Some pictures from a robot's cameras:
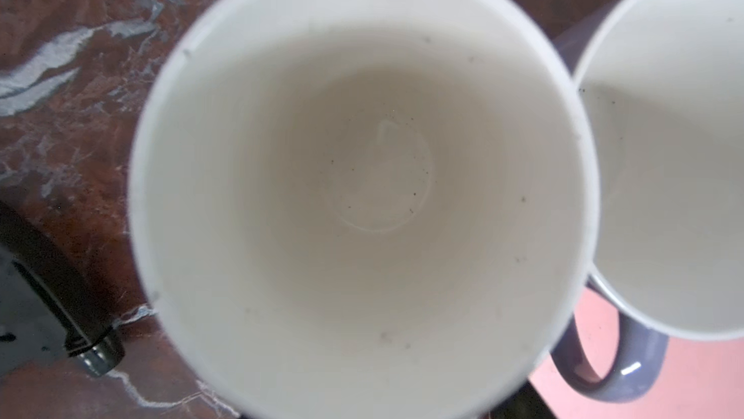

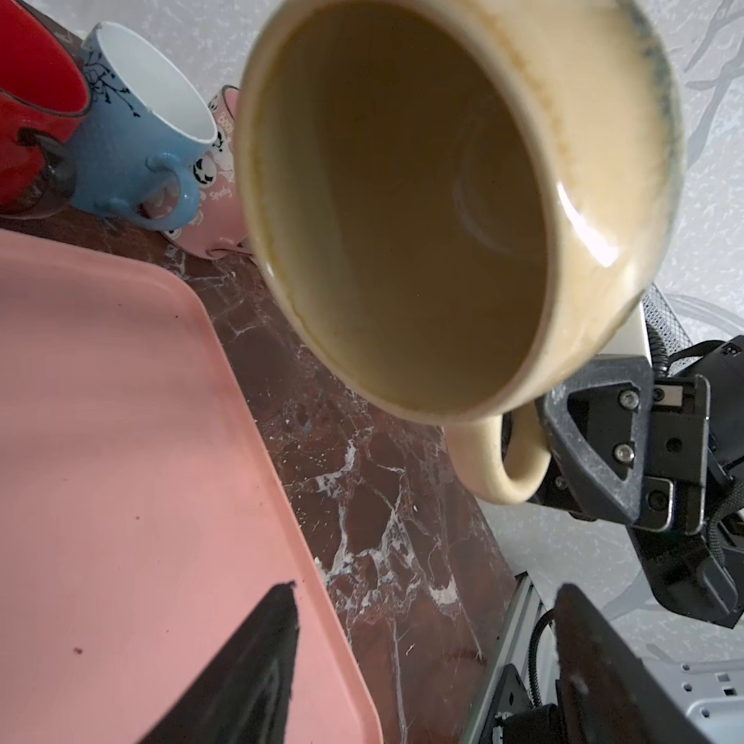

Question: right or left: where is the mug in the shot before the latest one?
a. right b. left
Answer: a

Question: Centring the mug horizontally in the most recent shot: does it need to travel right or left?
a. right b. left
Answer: a

